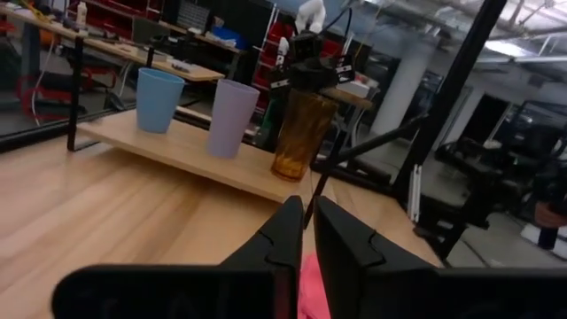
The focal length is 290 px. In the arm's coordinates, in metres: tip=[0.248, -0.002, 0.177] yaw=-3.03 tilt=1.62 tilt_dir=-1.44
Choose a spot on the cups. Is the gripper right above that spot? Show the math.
Cups: pixel (231, 115)
Going straight down, the gripper lands: below the picture
Error right in the picture ≈ -0.092 m
Error up in the picture ≈ 0.404 m
Picture right, in the arm's axes = (cos(yaw), sin(yaw)) = (cos(-3.03), sin(-3.03)) = (-0.994, -0.111)
Picture up, in the arm's axes = (-sin(yaw), cos(yaw)) = (0.111, -0.994)
Move = error right · picture right + error up · picture up = -0.092 · (-0.994, -0.111) + 0.404 · (0.111, -0.994) = (0.136, -0.391) m
Goal = tip + move = (0.248, -0.002) + (0.136, -0.391) = (0.384, -0.393) m
Distance to move = √(0.136² + (-0.391)²) = 0.414 m
Lined up (within 0.02 m)? 0.414 ≥ 0.02, so no
